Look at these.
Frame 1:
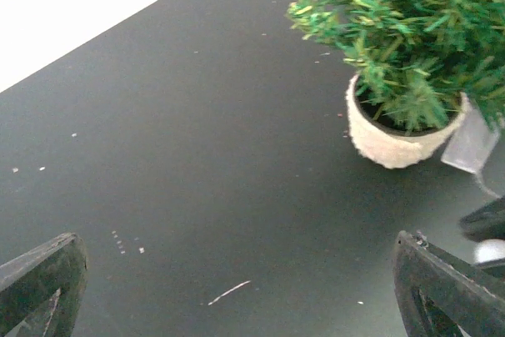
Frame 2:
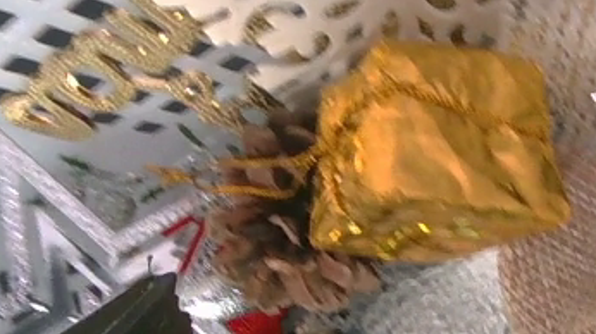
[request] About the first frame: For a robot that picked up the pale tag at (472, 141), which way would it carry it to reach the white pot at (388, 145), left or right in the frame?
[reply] Left.
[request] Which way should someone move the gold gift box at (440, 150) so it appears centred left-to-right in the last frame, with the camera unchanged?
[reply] Left.
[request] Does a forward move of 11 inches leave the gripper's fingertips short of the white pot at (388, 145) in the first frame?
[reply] Nope.
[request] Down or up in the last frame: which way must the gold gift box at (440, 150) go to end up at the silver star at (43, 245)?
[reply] Down.
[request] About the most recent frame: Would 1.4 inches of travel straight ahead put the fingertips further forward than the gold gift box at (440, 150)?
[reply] Yep.
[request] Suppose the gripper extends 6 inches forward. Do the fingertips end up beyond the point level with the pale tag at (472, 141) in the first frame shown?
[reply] Nope.
